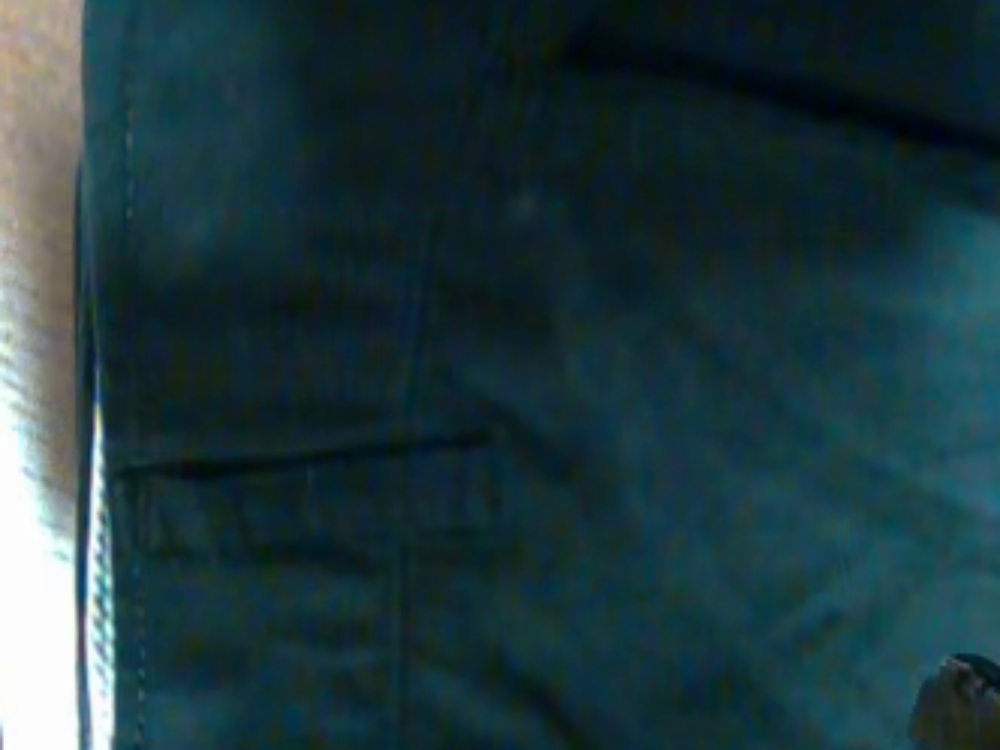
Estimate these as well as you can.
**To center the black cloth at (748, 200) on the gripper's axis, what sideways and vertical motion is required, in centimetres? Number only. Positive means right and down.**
[5.3, -2.1]

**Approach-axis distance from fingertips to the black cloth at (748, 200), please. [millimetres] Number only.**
103

